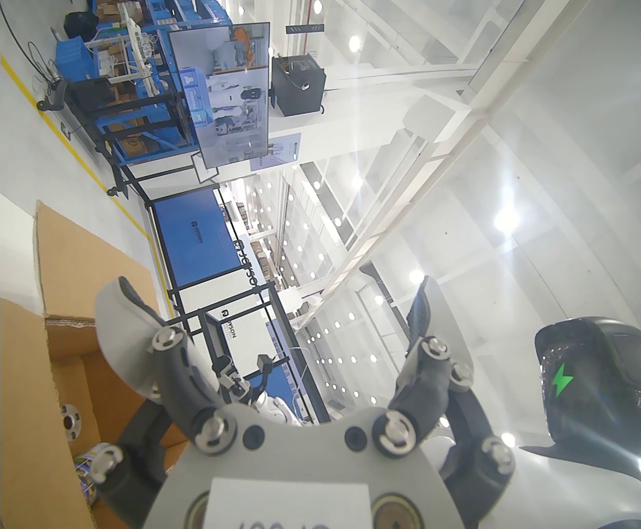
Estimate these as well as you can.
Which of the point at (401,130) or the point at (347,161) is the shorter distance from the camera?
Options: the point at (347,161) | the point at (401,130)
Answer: the point at (401,130)
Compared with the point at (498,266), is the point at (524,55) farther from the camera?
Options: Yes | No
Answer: No
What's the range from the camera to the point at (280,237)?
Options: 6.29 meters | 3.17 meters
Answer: 6.29 meters
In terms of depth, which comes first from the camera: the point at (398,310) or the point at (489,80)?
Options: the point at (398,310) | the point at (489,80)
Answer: the point at (489,80)
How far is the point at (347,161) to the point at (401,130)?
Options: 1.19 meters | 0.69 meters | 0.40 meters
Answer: 1.19 meters
